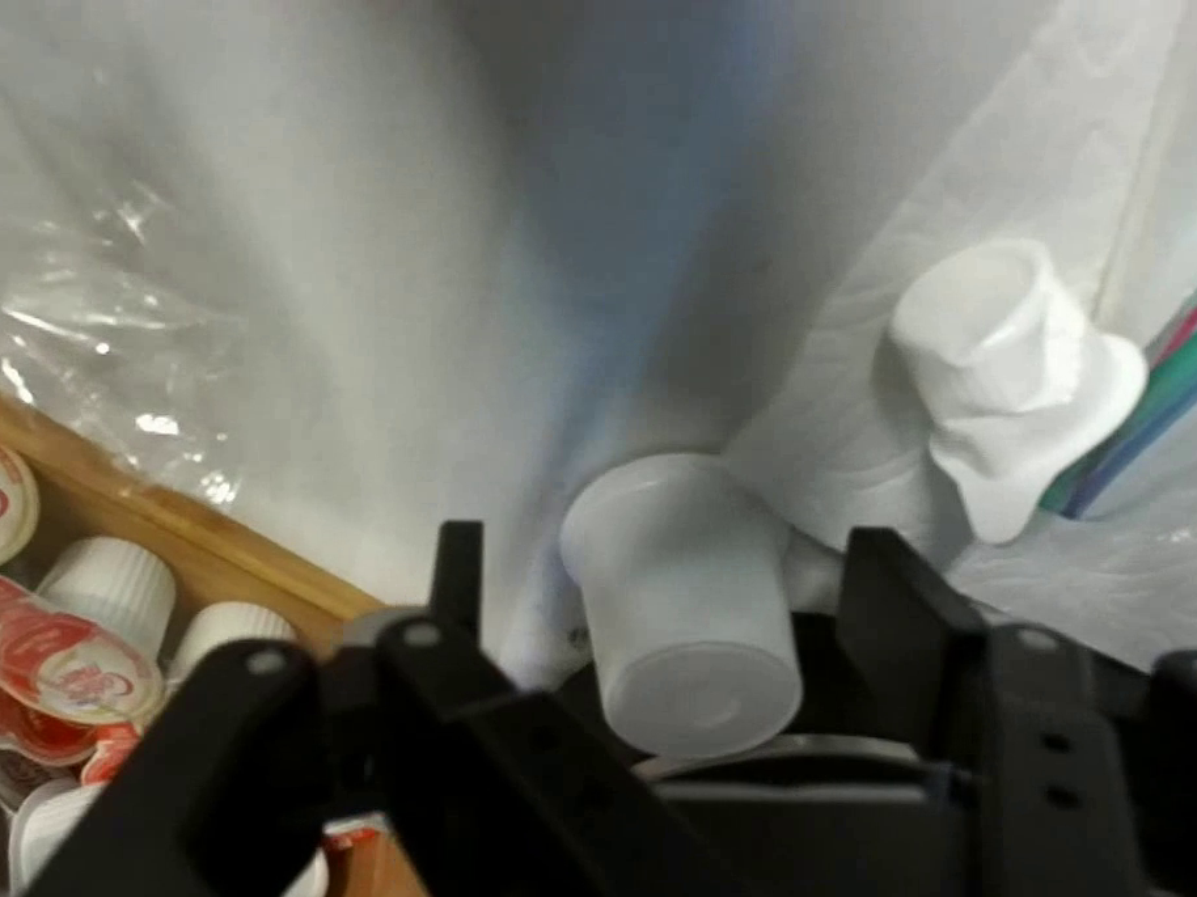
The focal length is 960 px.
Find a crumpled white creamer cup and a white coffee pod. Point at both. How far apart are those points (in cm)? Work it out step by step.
Crumpled white creamer cup: pixel (997, 354), depth ≈ 15.0 cm
White coffee pod: pixel (696, 604), depth ≈ 17.3 cm
Gap in the image plane ≈ 5.9 cm
Depth gap = 17.3 − 15.0 = 2.3 cm
Straight-line distance = √(gap in the image plane² + depth gap²) = √(5.9² + 2.3²) = 6.3 cm
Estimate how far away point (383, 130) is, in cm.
15.7
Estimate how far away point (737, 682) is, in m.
0.17
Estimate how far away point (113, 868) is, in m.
0.08
